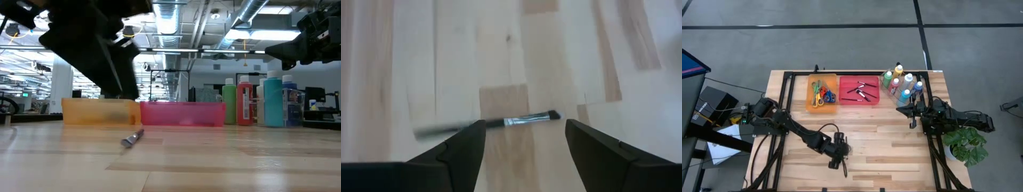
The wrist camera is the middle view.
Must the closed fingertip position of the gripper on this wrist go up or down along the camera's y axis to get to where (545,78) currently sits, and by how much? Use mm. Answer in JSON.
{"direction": "up", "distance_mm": 37}

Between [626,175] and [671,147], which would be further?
[671,147]

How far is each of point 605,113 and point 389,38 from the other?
0.735 ft

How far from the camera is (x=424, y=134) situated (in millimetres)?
154

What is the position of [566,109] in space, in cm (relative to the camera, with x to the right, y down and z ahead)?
(5.0, 1.0, 16.0)

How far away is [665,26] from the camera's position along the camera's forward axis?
0.17 m

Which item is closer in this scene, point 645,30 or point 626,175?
point 626,175

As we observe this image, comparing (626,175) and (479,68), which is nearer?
(626,175)

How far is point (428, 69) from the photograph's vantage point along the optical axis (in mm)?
166

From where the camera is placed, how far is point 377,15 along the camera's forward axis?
0.18 m

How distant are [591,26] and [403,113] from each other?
0.20m

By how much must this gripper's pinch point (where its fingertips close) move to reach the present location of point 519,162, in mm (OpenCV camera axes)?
(-4, 38, 41)

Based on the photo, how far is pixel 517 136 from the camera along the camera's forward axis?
0.15 m

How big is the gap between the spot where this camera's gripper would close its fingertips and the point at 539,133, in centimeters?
5.0

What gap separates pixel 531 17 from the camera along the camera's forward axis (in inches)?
6.97

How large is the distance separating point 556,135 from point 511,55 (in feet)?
0.28

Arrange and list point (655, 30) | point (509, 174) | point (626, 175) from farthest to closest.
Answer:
point (655, 30) > point (509, 174) > point (626, 175)

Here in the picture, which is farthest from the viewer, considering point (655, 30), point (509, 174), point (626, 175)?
point (655, 30)

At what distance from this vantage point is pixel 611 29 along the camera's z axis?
0.569ft

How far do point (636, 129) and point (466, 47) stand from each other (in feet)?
0.58

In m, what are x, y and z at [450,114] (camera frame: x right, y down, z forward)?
(-0.057, 0.016, 0.158)

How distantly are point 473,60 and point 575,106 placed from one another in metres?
0.11

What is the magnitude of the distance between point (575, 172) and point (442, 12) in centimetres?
20.1

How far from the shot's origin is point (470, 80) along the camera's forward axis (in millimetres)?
164

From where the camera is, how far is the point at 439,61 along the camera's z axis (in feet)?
0.55

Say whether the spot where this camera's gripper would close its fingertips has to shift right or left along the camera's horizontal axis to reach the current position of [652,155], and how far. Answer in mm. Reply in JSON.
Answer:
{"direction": "right", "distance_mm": 42}

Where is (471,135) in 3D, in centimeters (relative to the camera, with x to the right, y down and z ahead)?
(-1.9, 1.8, 8.1)
